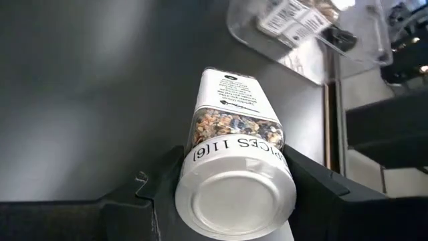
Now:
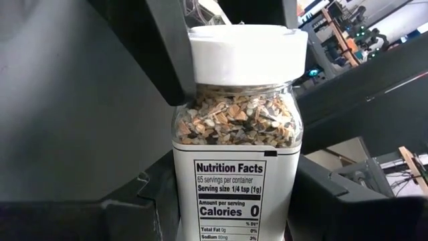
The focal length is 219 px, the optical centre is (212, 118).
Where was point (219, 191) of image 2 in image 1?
moved
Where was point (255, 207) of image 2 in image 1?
moved
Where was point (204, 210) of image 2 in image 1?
moved
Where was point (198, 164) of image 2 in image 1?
moved
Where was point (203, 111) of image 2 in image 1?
moved
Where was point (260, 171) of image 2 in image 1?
moved
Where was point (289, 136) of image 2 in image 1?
moved
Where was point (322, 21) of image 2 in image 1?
out of view
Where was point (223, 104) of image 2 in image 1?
moved
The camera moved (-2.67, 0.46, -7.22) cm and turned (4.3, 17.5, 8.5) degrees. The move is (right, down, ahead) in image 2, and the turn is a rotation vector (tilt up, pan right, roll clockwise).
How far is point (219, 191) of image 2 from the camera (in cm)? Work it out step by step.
In image 1: it moved, so can't triangulate
Depth by eye ≈ 7.5 cm
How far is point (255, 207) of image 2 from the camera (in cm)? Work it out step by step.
In image 1: it moved, so can't triangulate
Depth by eye ≈ 7.7 cm
